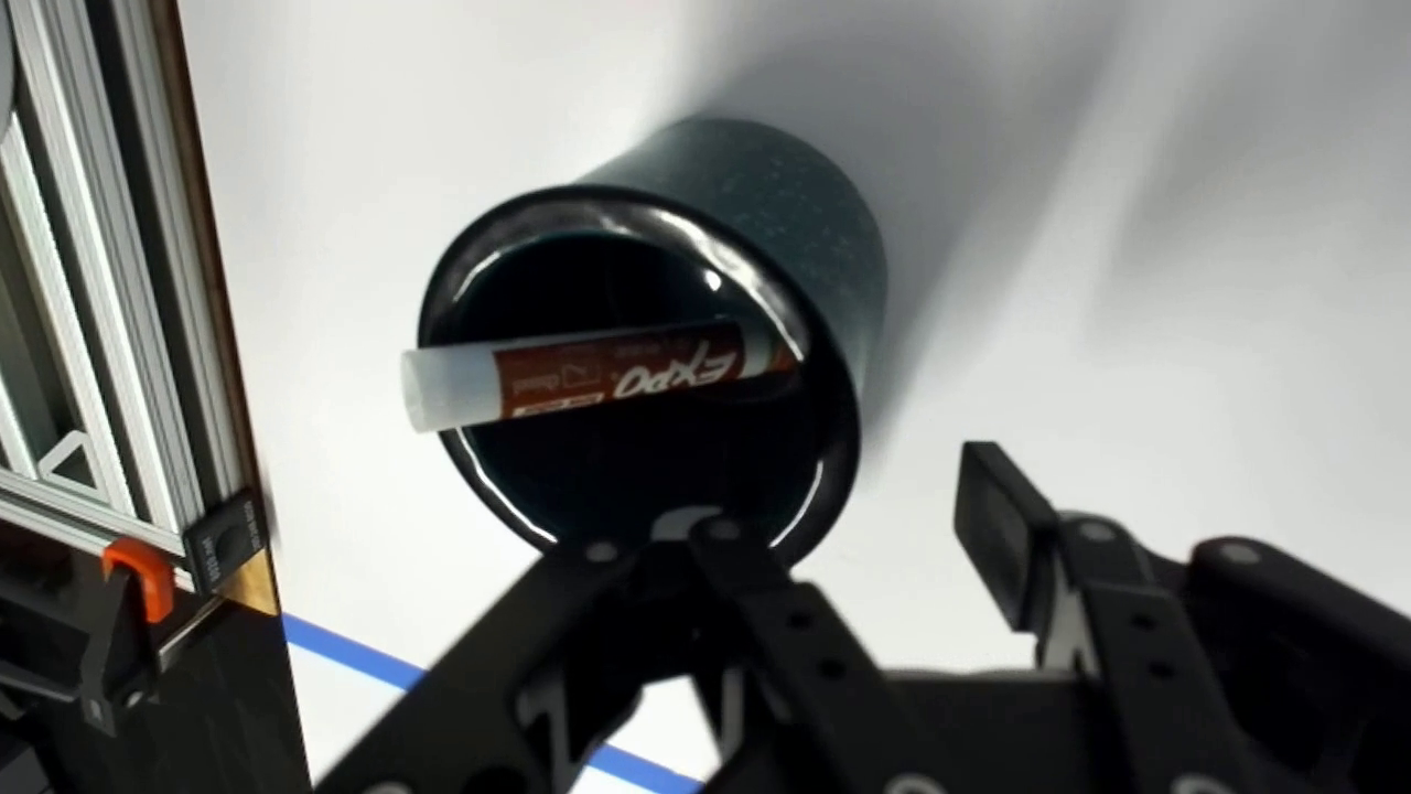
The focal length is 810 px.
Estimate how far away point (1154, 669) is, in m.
0.088
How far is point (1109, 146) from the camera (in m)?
0.208
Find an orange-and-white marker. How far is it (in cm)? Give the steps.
Location: (482, 382)
Edges: (594, 332), (602, 401)
Size in the image = √((602 - 594)² + (401 - 332)²) = 69 px
Actual size ≈ 1.6 cm
Depth = focal length × actual size / size in the image = 810 × 1.6 / 69 = 18.8 cm
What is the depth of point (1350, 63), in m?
0.185
